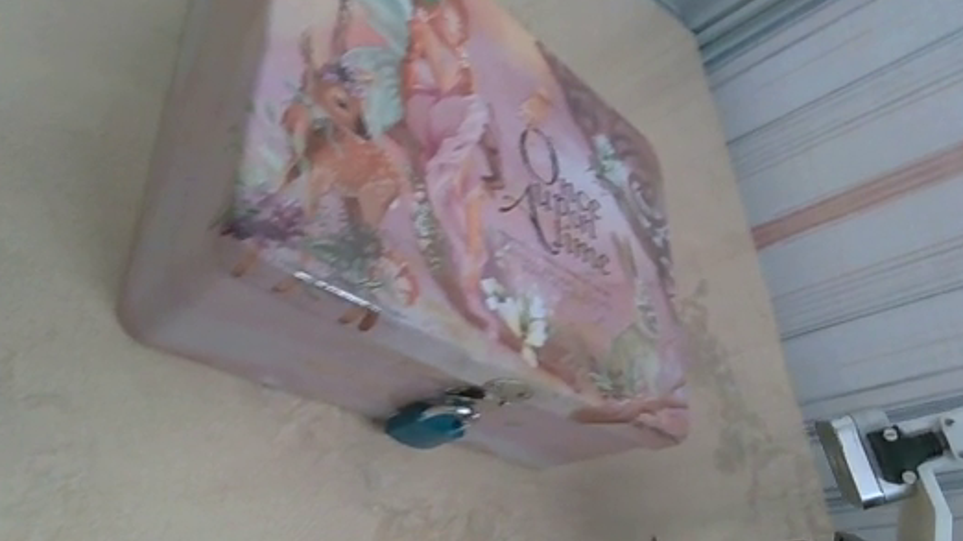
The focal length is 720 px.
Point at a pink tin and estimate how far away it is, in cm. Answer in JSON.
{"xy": [399, 211], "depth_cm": 24.1}
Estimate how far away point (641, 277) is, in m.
0.35
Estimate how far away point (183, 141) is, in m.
0.25
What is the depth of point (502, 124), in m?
0.30
